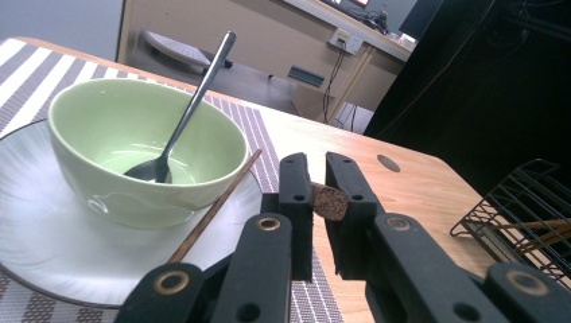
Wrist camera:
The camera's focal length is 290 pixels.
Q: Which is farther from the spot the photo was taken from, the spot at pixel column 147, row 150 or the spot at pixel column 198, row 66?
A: the spot at pixel column 198, row 66
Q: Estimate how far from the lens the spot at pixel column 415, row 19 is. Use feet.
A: 6.9 feet
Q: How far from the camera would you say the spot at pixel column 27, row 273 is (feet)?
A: 0.5 feet
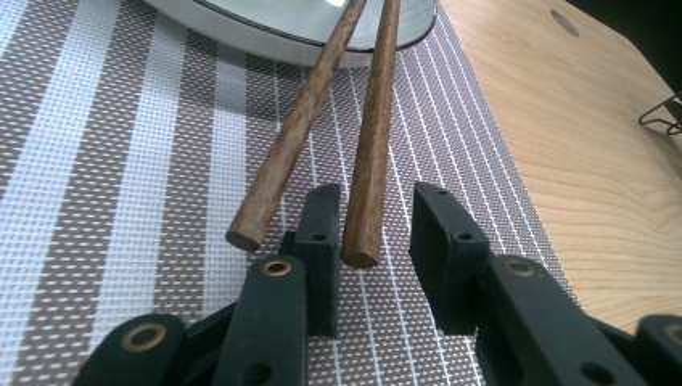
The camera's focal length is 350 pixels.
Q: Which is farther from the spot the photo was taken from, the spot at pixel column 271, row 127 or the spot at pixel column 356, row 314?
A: the spot at pixel column 271, row 127
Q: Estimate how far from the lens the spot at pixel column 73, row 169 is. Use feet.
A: 0.3 feet
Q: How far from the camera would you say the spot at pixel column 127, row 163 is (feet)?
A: 0.3 feet
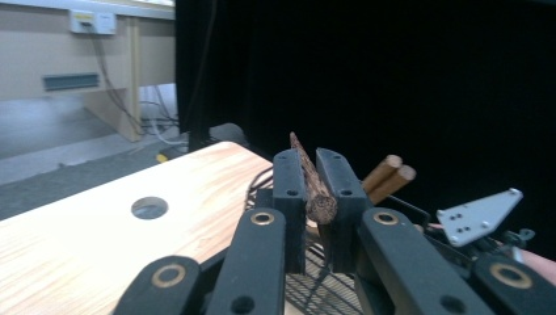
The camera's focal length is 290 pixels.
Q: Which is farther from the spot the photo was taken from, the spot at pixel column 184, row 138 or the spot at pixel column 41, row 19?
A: the spot at pixel column 184, row 138
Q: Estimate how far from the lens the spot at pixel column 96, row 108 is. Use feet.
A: 5.9 feet
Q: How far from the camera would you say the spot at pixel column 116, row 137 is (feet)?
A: 5.4 feet
